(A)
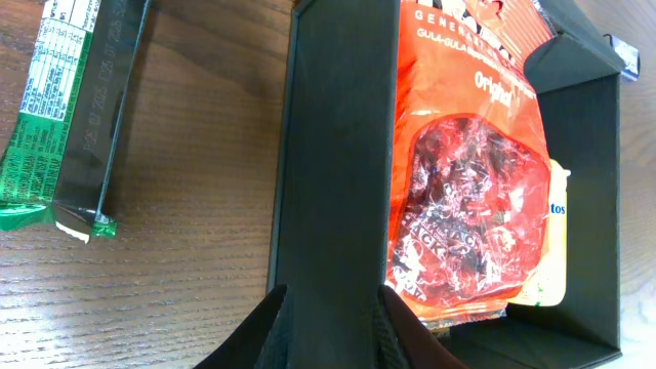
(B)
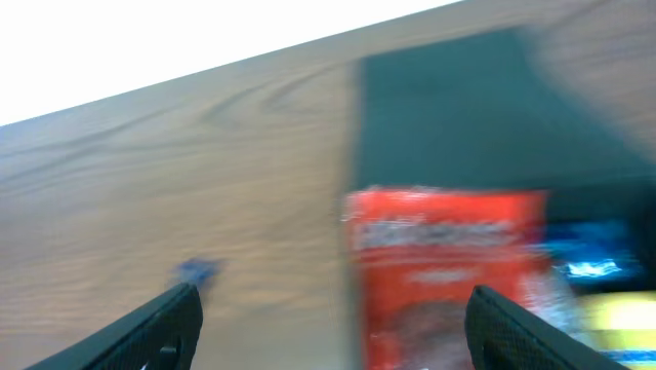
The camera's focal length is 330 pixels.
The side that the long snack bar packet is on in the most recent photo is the right.
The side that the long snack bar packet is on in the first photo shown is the left.
